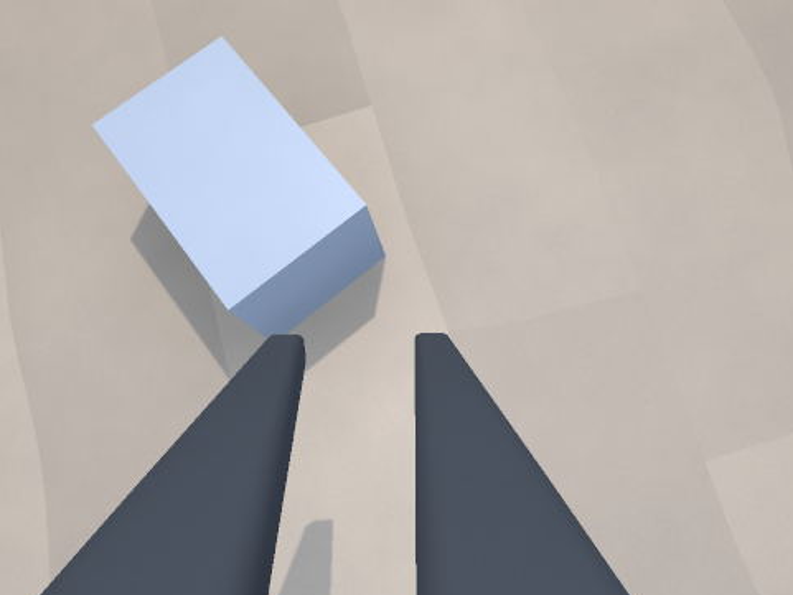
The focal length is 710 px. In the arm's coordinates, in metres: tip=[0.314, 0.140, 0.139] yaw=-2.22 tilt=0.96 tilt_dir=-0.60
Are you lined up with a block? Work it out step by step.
Block: pixel (243, 190)
Going straight down, the gripper lands at: (395, 391)
Gap right in the picture ≈ -0.031 m
Gap up in the picture ≈ 0.041 m
Picture right, in the arm's axes = (cos(yaw), sin(yaw)) = (cos(-2.22), sin(-2.22)) = (-0.605, -0.797)
Picture up, in the arm's axes = (-sin(yaw), cos(yaw)) = (0.797, -0.605)
Move = gap right * picture right + gap up * picture up = -0.031 * (-0.605, -0.797) + 0.041 * (0.797, -0.605) = (0.051, 0.000) m
New position = tip + move = (0.314, 0.140) + (0.051, 0.000) = (0.365, 0.140) m
Distance to move = sqrt(0.051^2 + 0.000^2) = 0.051 m
Lined up (within 0.02 m)? 0.051 >= 0.02, so no
